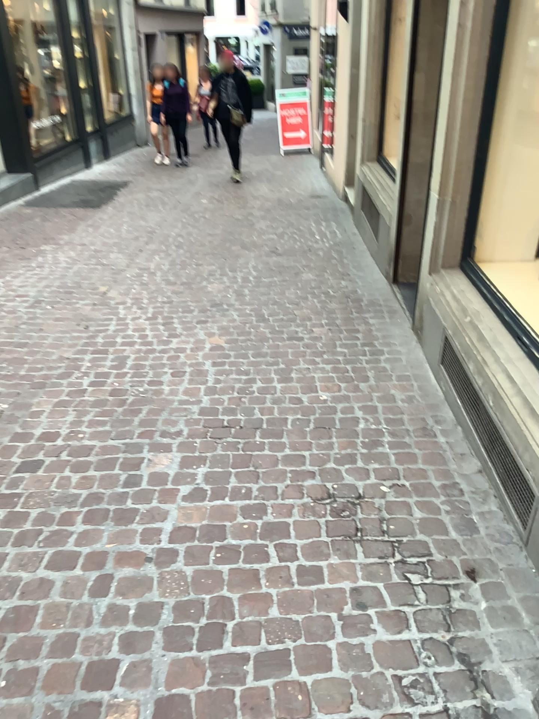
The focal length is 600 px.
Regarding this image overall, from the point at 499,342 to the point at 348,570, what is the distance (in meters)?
1.10

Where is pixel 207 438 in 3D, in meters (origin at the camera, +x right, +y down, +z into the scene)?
(-0.27, 0.38, 2.64)

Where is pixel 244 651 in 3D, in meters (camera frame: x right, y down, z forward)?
(-0.07, 0.82, 1.62)

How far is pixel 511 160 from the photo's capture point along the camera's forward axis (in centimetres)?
289

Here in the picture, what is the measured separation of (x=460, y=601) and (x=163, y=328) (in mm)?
2575

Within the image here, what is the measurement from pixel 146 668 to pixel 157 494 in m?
0.76

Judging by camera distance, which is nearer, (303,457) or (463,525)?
(463,525)

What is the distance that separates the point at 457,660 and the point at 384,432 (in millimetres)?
1135

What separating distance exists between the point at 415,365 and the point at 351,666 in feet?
6.16

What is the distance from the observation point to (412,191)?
394cm

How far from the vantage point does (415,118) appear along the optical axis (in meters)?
3.77

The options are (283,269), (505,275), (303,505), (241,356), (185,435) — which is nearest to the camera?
(303,505)

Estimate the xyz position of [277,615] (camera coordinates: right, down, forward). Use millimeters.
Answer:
(28, 766, 1734)

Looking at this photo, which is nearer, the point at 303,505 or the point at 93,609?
the point at 93,609

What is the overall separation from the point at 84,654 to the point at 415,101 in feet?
11.5

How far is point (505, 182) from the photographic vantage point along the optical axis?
2943 mm

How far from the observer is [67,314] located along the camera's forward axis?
162 inches

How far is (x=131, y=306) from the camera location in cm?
423

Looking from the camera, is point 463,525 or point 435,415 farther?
point 435,415

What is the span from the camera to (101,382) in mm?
3174

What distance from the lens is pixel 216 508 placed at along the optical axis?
7.20 feet

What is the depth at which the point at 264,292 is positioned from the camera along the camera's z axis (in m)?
4.41

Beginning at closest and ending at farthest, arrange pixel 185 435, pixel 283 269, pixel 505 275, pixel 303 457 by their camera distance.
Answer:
pixel 303 457 < pixel 185 435 < pixel 505 275 < pixel 283 269
